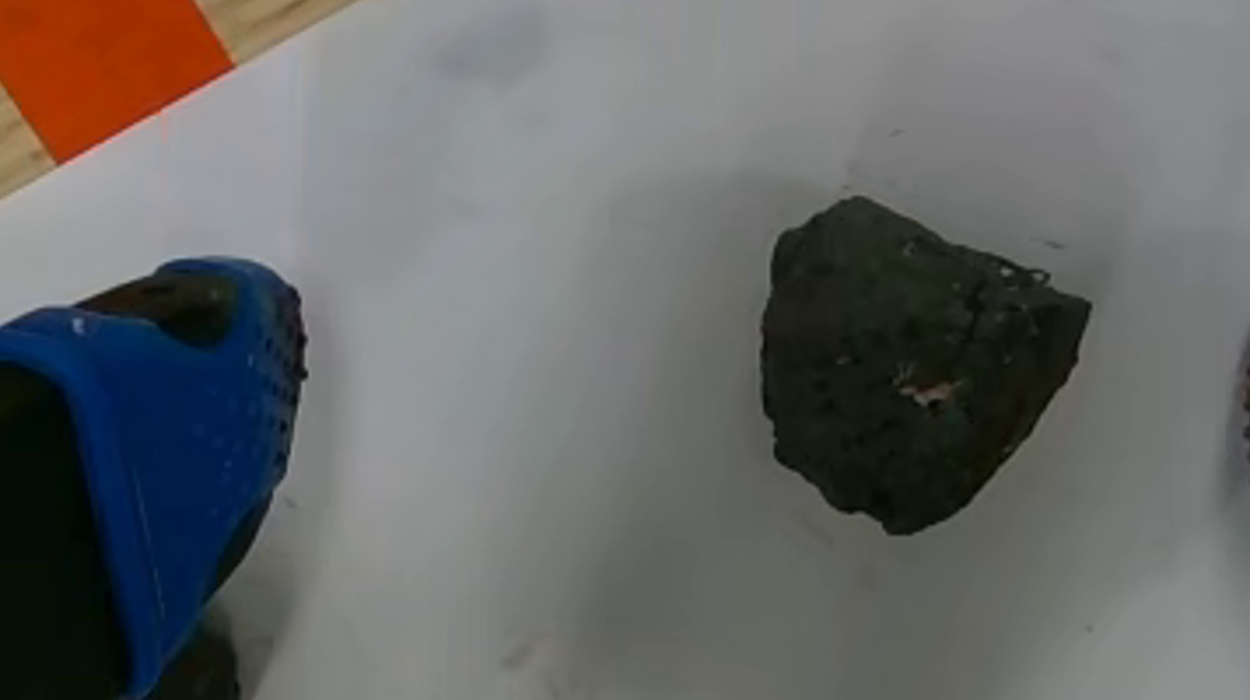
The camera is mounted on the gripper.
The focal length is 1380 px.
Question: Distance of the dark grey mineral at (915, 351) from the lens?
A. 101 millimetres B. 175 millimetres C. 58 millimetres D. 34 millimetres
Answer: A. 101 millimetres

Question: Before the grasp: does the dark grey mineral at (915, 351) fit within a 10 millimetres grip aperture?
A. Yes B. No
Answer: B. No

